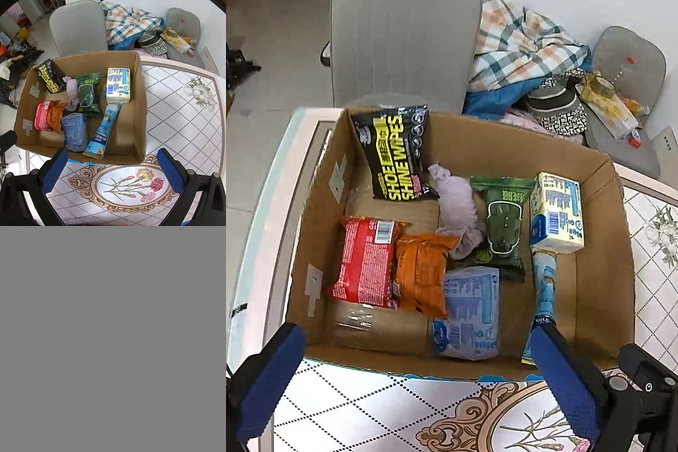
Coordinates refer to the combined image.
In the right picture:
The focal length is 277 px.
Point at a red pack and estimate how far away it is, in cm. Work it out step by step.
Position in the image: (365, 262)
Endpoints: (361, 303), (372, 218)
Apparent size = sqrt((372 - 361)^2 + (303 - 218)^2) = 86 px
True size ≈ 9.3 cm
Depth = focal length * true size / apparent size = 277 * 9.3 / 86 = 30.0 cm
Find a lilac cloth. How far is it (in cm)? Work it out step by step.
Position in the image: (459, 207)
Endpoints: (453, 175), (463, 258)
Apparent size = sqrt((463 - 453)^2 + (258 - 175)^2) = 84 px
True size ≈ 9.9 cm
Depth = focal length * true size / apparent size = 277 * 9.9 / 84 = 32.6 cm
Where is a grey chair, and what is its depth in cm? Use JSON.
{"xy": [405, 31], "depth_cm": 55.5}
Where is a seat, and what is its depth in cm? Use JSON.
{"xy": [622, 71], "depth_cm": 71.7}
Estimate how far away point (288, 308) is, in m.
0.201
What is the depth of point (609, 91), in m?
0.742
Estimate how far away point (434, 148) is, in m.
0.315
